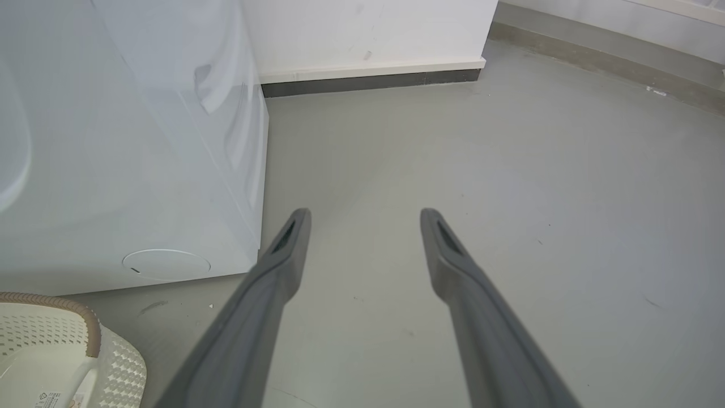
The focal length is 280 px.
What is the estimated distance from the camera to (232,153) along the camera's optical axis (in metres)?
0.427

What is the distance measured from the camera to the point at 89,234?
0.332 meters

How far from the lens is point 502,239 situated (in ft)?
1.840

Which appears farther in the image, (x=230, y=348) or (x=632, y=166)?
(x=632, y=166)

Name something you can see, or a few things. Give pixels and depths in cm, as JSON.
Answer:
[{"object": "basket", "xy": [93, 335], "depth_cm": 29.6}, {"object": "dark skirting", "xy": [368, 82], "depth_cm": 88.2}]

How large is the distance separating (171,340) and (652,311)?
819 mm

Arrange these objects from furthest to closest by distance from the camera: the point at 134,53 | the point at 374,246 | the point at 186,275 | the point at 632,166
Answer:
the point at 632,166, the point at 374,246, the point at 186,275, the point at 134,53

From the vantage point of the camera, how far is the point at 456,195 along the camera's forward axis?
63.2 centimetres

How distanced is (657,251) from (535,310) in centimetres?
32.9

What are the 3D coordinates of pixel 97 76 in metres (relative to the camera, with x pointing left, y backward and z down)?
(0.194, -0.198, -0.092)

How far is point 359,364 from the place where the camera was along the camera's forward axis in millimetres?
422

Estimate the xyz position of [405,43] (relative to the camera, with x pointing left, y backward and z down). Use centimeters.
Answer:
(-12.8, -80.5, -45.7)

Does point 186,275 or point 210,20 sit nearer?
point 210,20

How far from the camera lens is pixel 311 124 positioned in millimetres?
792

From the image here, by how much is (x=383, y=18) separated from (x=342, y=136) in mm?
334

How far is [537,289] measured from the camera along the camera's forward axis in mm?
496

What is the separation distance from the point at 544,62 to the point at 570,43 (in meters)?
0.137

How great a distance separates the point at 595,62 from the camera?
3.366 ft
